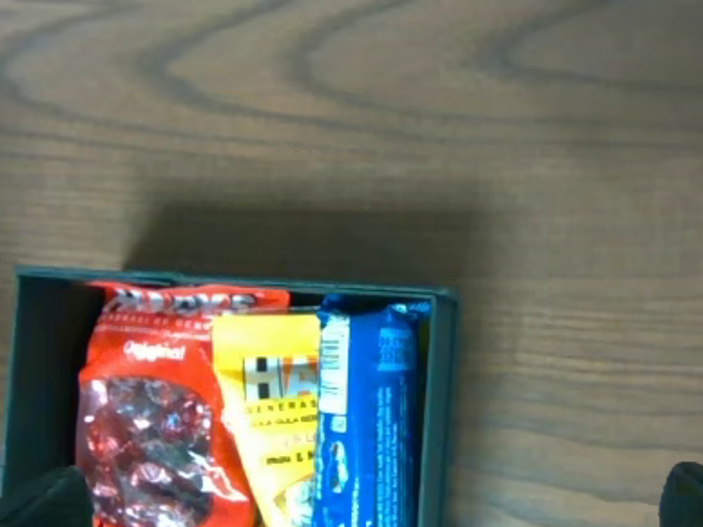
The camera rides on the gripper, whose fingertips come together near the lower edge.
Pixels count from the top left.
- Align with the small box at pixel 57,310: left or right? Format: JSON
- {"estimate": "left"}
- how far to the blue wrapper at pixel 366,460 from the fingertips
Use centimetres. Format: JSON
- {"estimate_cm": 14.5}
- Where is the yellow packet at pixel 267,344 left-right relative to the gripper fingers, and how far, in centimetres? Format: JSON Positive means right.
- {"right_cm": -4.9}
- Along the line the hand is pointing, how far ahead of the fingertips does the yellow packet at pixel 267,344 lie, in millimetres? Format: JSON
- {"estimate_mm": 171}
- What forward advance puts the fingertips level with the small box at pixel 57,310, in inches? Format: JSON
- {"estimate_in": 7.3}
